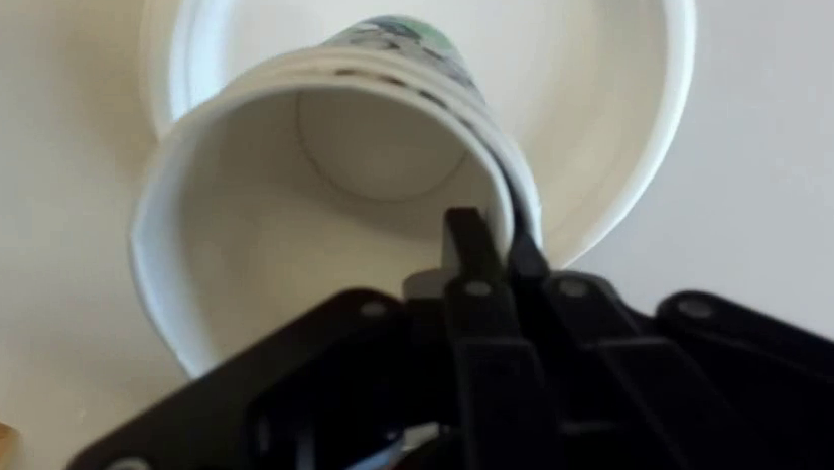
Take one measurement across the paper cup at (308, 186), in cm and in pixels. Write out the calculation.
Physical size ≈ 8.6 cm
Edge pixels: (131, 258), (486, 116)
Size in pixels = √((486 - 131)² + (258 - 116)²) = 382 px
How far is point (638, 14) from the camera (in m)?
0.310
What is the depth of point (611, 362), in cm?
10.0
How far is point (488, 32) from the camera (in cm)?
31.3
